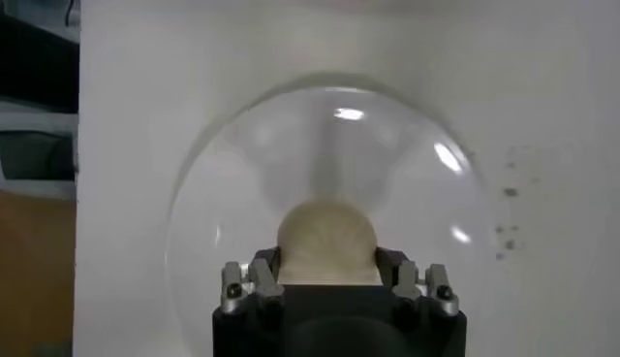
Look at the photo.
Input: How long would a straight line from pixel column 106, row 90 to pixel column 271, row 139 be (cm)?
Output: 17.5cm
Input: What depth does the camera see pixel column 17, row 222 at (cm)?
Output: 92.1cm
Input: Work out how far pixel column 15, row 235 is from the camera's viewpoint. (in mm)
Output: 921mm
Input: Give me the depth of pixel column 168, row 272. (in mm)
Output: 313mm
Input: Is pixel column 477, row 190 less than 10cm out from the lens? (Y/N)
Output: N
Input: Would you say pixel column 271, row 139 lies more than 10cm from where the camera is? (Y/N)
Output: Y
